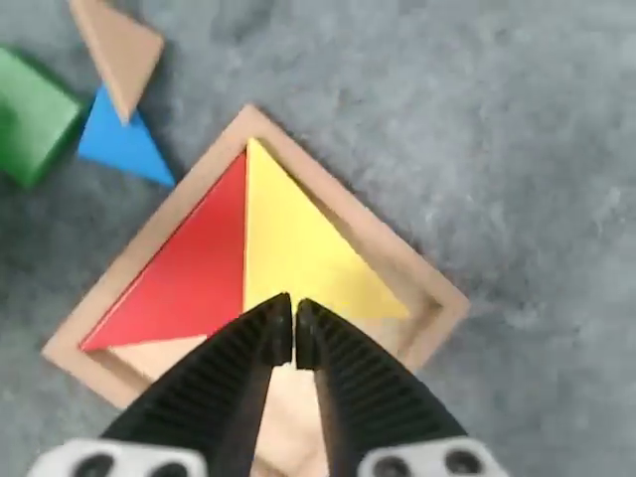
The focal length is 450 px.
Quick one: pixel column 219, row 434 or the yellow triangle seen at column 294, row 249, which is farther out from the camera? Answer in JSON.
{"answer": "yellow triangle seen at column 294, row 249"}
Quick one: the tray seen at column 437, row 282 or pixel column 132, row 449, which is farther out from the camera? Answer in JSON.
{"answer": "tray seen at column 437, row 282"}
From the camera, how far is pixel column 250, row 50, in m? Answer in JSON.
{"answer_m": 0.183}
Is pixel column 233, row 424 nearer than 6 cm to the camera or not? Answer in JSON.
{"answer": false}
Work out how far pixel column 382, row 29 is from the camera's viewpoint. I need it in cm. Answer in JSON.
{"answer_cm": 18.4}
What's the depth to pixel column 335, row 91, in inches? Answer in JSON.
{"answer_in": 7.3}
